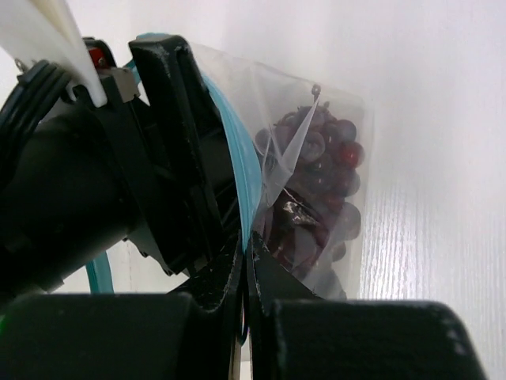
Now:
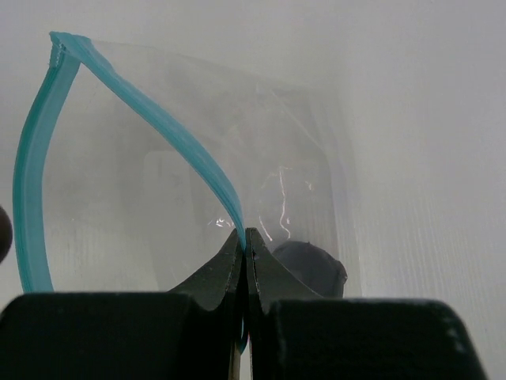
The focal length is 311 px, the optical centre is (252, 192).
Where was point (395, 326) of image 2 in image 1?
on the gripper
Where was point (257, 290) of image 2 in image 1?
on the gripper
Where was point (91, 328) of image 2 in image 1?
on the gripper
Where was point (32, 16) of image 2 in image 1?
out of view
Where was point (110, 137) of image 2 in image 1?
hidden
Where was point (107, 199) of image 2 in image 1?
hidden
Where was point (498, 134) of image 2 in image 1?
out of view
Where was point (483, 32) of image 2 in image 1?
out of view
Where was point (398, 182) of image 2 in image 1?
[431, 159]
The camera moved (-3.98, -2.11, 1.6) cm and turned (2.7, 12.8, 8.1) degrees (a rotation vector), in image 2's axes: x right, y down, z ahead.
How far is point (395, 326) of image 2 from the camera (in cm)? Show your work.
Match in image 1: it moves with the camera, so can't triangulate
Depth ≈ 3.2 cm
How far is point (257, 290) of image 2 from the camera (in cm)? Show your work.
Match in image 1: it moves with the camera, so can't triangulate
Depth ≈ 7.9 cm
